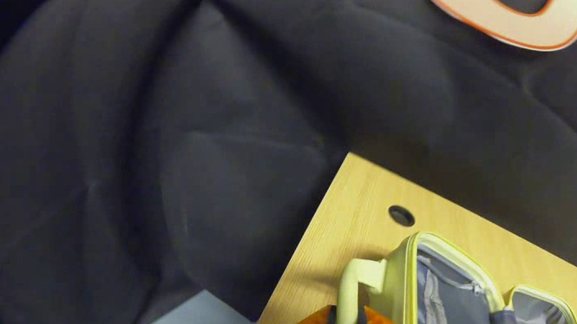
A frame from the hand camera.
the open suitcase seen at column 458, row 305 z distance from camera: 8.4 inches
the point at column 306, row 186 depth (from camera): 23.8 inches
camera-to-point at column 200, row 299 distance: 33.3 inches
